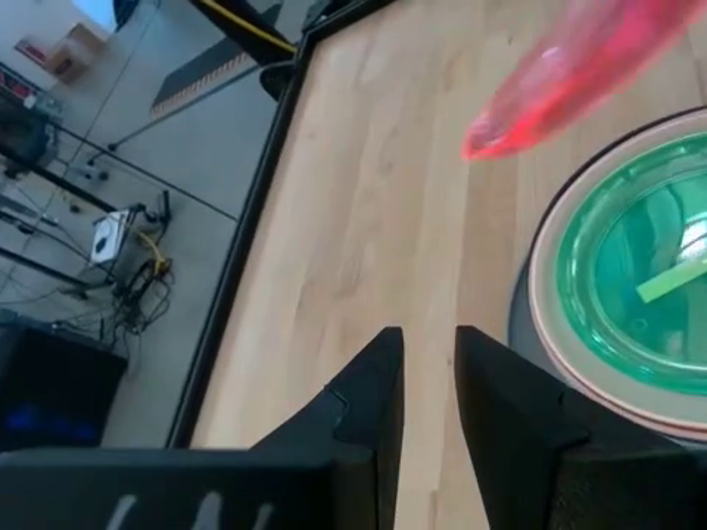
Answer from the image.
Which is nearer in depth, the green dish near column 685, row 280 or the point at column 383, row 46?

the green dish near column 685, row 280

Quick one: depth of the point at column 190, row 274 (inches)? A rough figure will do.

approximately 99 in

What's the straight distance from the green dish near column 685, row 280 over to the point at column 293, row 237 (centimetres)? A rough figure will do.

approximately 41 cm

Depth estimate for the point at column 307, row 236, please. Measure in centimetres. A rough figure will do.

approximately 55 cm

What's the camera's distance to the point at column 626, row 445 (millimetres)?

approximately 55 mm

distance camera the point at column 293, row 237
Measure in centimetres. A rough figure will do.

approximately 57 cm

